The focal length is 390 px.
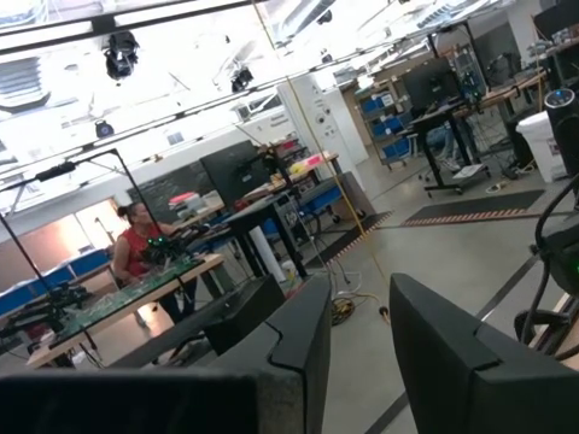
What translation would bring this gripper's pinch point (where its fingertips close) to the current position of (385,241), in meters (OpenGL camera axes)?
(0.970, -0.235, -3.843)

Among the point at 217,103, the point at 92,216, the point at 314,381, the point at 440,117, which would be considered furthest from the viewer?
the point at 217,103

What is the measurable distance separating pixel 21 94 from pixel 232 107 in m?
2.329

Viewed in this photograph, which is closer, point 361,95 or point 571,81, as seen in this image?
point 571,81

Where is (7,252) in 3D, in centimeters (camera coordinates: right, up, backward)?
(-319.1, -40.8, -472.2)

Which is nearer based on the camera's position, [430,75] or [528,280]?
[528,280]

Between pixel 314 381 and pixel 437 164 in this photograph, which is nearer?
pixel 314 381

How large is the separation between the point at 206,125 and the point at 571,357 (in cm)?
523.9

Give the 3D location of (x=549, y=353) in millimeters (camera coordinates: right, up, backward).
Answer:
(371, -196, -521)

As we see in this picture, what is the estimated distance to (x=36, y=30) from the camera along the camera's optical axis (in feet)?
9.904

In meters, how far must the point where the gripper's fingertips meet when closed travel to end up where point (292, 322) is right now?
0.039

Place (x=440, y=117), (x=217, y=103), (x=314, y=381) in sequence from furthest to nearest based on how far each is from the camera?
(x=217, y=103), (x=440, y=117), (x=314, y=381)

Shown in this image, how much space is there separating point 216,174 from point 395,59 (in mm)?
3767

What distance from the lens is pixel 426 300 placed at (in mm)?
83

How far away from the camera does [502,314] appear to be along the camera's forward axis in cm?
203.4

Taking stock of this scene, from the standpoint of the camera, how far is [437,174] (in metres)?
4.416

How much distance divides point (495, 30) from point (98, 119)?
5.227 m

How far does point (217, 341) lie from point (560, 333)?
2.081 m

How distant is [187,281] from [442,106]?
129.11 inches

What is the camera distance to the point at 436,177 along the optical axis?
4.486 meters

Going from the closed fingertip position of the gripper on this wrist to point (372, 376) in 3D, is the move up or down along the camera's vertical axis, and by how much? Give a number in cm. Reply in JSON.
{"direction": "down", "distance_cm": 86.2}

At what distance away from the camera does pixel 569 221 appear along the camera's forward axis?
381mm

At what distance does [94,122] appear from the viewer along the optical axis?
498.1 cm

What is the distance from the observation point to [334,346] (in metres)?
2.599

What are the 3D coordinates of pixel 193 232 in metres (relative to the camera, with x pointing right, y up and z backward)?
(-0.749, -0.121, -3.175)

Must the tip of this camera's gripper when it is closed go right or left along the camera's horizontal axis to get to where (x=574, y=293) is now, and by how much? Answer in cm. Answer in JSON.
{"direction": "right", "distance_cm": 28.2}

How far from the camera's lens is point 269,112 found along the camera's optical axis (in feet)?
18.130
